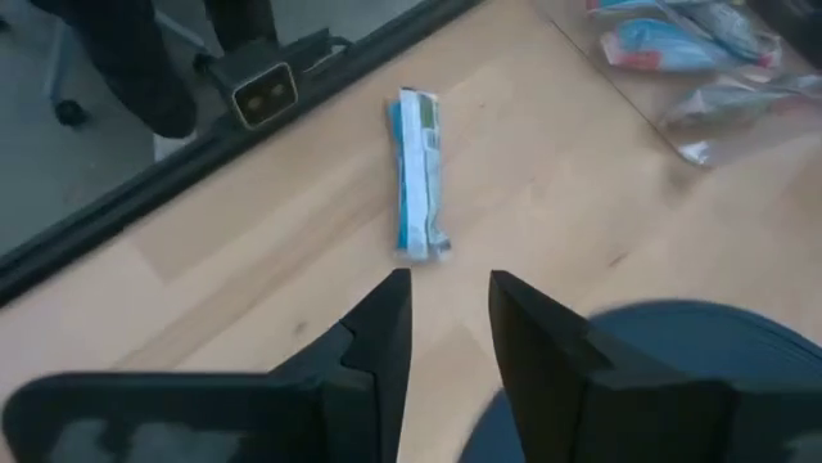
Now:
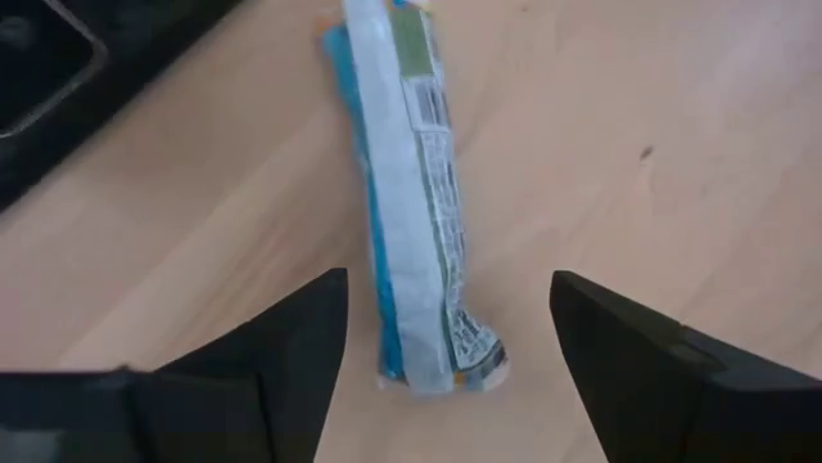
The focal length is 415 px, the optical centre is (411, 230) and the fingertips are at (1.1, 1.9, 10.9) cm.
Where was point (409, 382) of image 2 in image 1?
[408, 248]
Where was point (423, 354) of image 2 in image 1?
[416, 236]
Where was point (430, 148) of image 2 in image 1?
[430, 158]
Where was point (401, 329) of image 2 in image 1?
[408, 226]
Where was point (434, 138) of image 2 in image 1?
[432, 154]
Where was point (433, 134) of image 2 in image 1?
[432, 153]
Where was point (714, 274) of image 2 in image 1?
[556, 234]
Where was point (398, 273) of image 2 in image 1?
[411, 204]
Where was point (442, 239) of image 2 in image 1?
[430, 195]
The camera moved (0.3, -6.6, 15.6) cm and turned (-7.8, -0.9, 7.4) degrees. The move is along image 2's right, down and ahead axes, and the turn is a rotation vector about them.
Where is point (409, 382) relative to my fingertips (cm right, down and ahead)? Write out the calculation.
In image 1: (408, 248)
Lens distortion: small
Without the rotation = (408, 248) rotated by (7.8, 0.9, -7.4) degrees = (413, 191)
Disparity in y = 191 - 382 = -191 px
Pixels from centre = 191 - 230 = -39 px
Depth = (focal length * move down - pixels from centre * move ahead) / disparity = (415 * (-6.6) - (-39) * 15.6) / (-191) = (-2739 - (-608.4)) / (-191) = -2130.6 / (-191) = 11.2 cm
Right of the camera = (x - centre x) * depth / focal length = (409 - 411) * 11.2 / 415 = -0.1 cm
Down from the camera = (y - centre y) * depth / focal length = (382 - 230) * 11.2 / 415 = 4.1 cm
From the fingertips = (right, down, depth) - fingertips = (-0.1, 4.1, 11.2) - (1.1, 1.9, 10.9) = (-1.2, 2.2, 0.3) cm
Between the fingers? no
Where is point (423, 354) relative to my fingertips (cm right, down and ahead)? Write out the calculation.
In image 1: (416, 236)
Lens distortion: small
Without the rotation = (416, 236) rotated by (7.8, 0.9, -7.4) degrees = (420, 178)
Disparity in y = 178 - 354 = -176 px
Pixels from centre = 178 - 230 = -52 px
Depth = (focal length * move down - pixels from centre * move ahead) / disparity = (415 * (-6.6) - (-52) * 15.6) / (-176) = (-2739 - (-811.2)) / (-176) = -1927.8 / (-176) = 11.0 cm
Right of the camera = (x - centre x) * depth / focal length = (423 - 411) * 11.0 / 415 = 0.3 cm
Down from the camera = (y - centre y) * depth / focal length = (354 - 230) * 11.0 / 415 = 3.3 cm
From the fingertips = (right, down, depth) - fingertips = (0.3, 3.3, 11.0) - (1.1, 1.9, 10.9) = (-0.8, 1.4, 0.1) cm
Between the fingers? maybe
